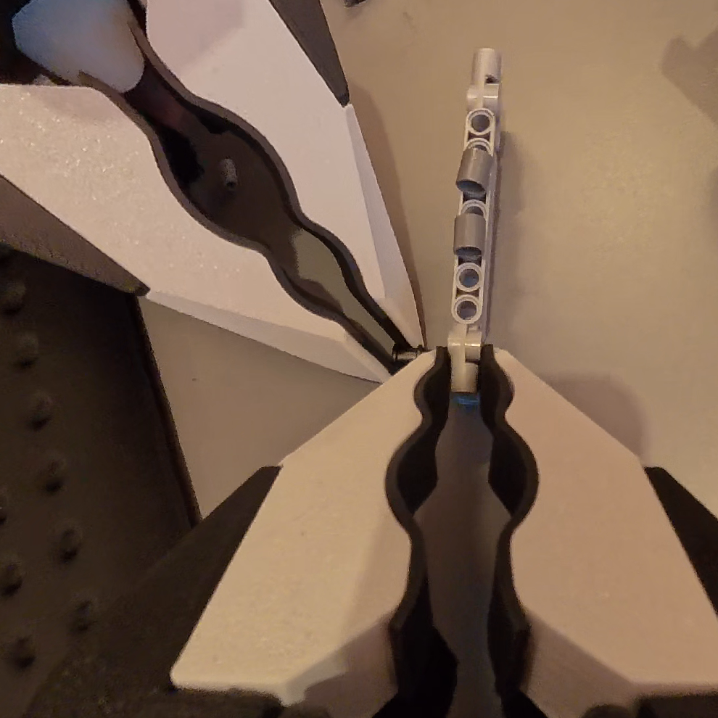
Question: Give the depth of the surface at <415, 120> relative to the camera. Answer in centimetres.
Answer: The depth is 19.3 cm.

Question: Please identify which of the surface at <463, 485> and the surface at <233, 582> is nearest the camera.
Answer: the surface at <233, 582>

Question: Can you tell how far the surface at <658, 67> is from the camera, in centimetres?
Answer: That's 15.9 cm.

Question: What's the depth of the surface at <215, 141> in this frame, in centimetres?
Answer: The depth is 22.9 cm.

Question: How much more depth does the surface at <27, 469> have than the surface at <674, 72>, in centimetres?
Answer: 3.9 cm, approximately.

